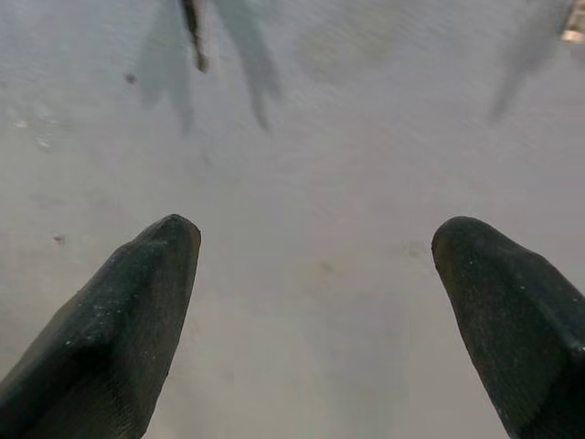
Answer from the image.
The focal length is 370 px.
In this image, the spot at (377, 275) is behind the spot at (150, 262) by roughly 277 mm.
Between the spot at (184, 308) and the spot at (58, 124), the one that lies farther from the camera is the spot at (58, 124).
The additional distance from the camera to the spot at (548, 99), beyond the spot at (126, 331), is 172 mm.
The depth of the spot at (513, 322) is 68 mm.
